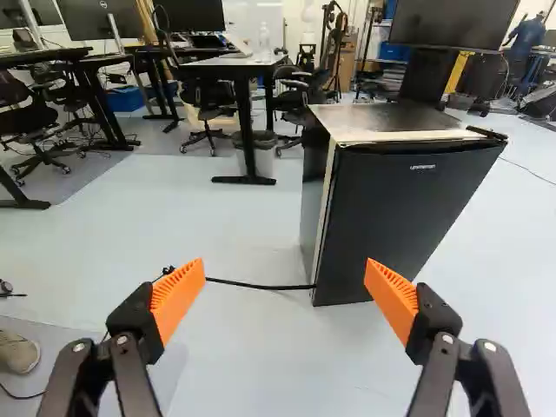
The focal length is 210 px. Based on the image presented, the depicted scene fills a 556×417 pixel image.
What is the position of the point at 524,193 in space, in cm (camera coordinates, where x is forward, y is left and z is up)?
(173.6, -205.1, 21.5)

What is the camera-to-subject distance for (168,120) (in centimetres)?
319.9

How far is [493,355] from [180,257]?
51.34 inches

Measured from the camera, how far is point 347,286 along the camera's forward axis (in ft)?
2.88

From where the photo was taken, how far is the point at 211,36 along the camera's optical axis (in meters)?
1.90

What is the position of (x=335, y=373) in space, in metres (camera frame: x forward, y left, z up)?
(0.769, -0.181, -0.583)

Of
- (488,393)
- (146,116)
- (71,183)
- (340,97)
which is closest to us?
(488,393)

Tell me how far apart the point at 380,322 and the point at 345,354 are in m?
0.22

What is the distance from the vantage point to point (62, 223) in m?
1.41

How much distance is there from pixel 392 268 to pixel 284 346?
0.54m

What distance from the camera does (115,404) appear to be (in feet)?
2.27

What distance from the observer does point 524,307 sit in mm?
967

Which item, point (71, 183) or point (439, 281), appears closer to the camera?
point (439, 281)

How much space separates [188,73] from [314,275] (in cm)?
119.4

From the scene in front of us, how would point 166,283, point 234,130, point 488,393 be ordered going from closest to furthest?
1. point 488,393
2. point 166,283
3. point 234,130

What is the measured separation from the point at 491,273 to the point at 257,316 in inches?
49.43

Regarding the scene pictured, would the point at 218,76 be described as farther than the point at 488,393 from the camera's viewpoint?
Yes

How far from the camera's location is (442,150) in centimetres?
52.5

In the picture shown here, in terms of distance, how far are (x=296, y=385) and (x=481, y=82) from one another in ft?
16.65

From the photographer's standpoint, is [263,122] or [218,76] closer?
[218,76]

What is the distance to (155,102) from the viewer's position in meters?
3.56

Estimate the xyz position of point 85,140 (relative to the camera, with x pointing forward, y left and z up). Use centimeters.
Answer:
(259.2, 258.8, 99.8)

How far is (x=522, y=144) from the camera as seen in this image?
2569 millimetres
